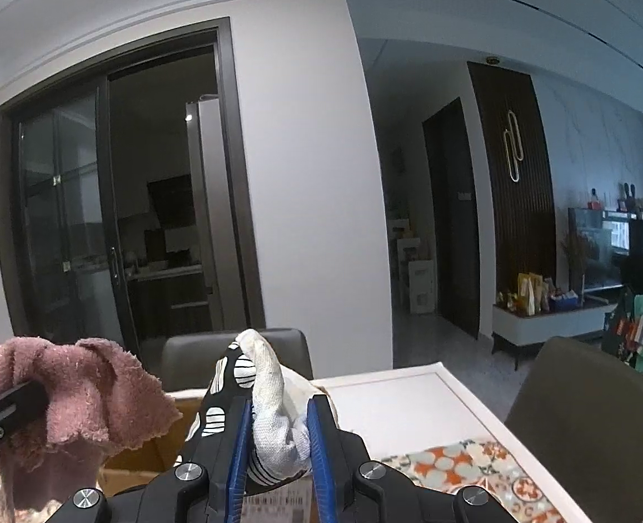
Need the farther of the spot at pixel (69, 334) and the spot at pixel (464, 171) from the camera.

the spot at pixel (464, 171)

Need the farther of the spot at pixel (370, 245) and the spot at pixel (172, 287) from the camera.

the spot at pixel (172, 287)

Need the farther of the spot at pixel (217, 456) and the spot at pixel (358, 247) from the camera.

the spot at pixel (358, 247)

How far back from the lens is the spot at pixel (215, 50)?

~1.43 m

